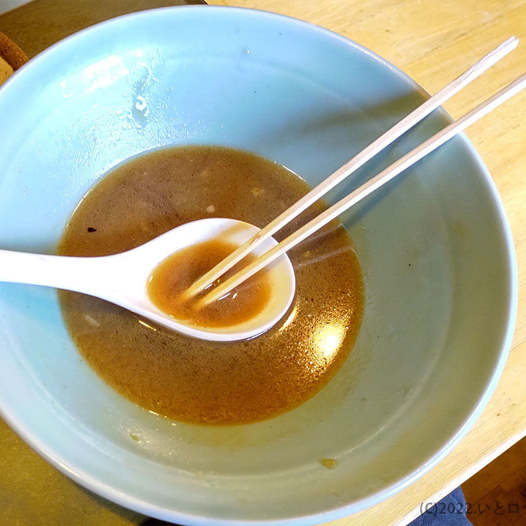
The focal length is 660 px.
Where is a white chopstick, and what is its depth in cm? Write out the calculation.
Pixel: (352, 165)
Edges: (184, 294), (515, 39)
Size in the image = √((515 − 184)² + (294 − 39)²) = 418 px
Actual size ≈ 15.8 cm
Depth = focal length × actual size ÷ size in the image = 660 × 15.8 ÷ 418 = 24.9 cm
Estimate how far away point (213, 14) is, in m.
0.264
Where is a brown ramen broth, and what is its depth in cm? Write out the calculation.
Pixel: (187, 358)
Edges: (98, 182), (315, 392)
Size in the image = √((315 − 98)² + (392 − 182)²) = 302 px
Actual size ≈ 12.5 cm
Depth = focal length × actual size ÷ size in the image = 660 × 12.5 ÷ 302 = 27.3 cm
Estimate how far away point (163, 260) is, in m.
0.279
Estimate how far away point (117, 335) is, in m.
0.262
